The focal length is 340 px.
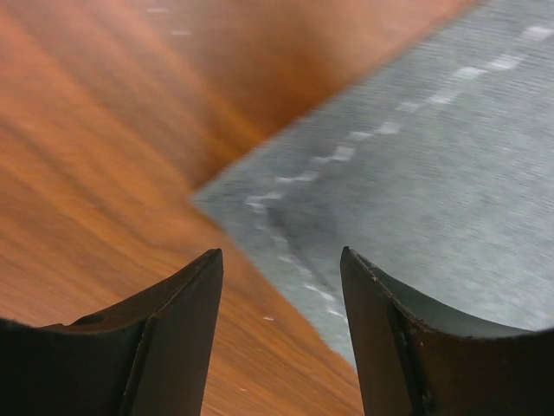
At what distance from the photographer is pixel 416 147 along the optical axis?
137mm

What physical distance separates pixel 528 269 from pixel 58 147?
227 millimetres

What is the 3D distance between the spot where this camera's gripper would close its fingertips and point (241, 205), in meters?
0.029

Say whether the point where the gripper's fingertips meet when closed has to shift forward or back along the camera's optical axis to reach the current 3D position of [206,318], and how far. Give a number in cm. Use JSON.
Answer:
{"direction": "back", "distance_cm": 3.2}

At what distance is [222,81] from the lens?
0.127 metres

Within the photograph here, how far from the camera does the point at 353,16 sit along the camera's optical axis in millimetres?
113

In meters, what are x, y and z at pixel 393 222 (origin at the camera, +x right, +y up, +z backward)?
(0.050, -0.004, -0.157)

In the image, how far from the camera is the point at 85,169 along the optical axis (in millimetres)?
150

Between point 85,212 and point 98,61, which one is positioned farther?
point 85,212

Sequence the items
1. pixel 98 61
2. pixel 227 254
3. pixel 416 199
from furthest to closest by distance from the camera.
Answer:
1. pixel 227 254
2. pixel 416 199
3. pixel 98 61

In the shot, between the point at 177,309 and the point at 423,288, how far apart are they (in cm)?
13.7

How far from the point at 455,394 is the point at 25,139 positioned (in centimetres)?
17.5

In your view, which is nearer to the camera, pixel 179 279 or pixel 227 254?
pixel 179 279

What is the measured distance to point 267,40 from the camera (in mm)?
119

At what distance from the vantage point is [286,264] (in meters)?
0.174

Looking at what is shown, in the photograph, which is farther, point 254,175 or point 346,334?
point 346,334

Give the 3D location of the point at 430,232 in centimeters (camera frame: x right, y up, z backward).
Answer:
(6.9, -0.9, -15.9)

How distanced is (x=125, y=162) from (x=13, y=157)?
51mm

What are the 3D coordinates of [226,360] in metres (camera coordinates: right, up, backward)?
(-0.038, -0.096, -0.222)

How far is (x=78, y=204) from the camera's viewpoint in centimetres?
16.0

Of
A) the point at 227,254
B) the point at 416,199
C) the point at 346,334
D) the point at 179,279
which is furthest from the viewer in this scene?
the point at 346,334

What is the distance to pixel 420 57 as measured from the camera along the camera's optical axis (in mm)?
119

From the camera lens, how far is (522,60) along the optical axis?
0.118 m

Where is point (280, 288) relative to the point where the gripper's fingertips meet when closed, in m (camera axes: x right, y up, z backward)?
(0.000, -0.022, -0.034)

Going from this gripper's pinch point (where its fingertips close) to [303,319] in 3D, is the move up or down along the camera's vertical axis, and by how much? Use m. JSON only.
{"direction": "down", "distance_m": 0.043}

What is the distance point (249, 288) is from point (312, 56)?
0.119m

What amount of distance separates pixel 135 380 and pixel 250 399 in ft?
0.693
